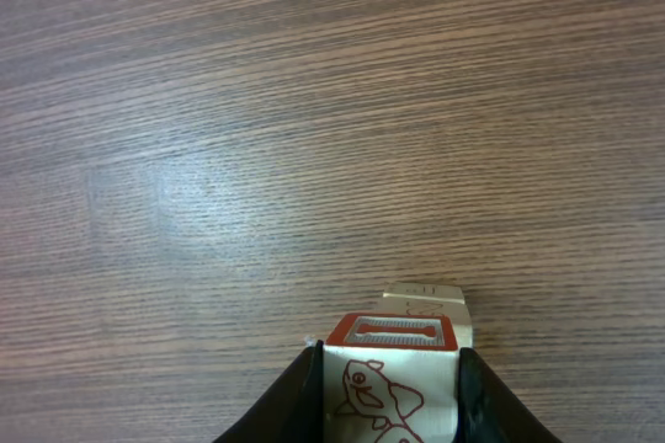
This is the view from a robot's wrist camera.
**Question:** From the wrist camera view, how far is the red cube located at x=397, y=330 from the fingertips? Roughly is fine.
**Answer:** approx. 0.01 m

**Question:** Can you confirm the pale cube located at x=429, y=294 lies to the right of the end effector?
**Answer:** yes

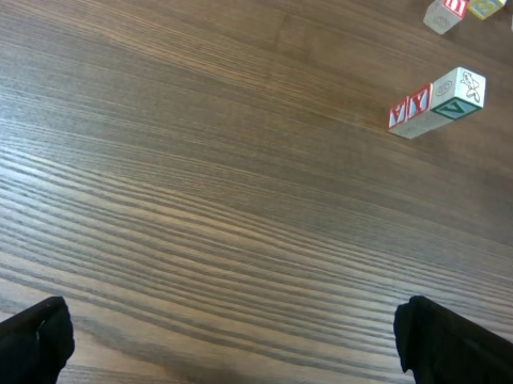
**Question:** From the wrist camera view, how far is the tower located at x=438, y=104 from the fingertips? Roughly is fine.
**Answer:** approx. 0.30 m

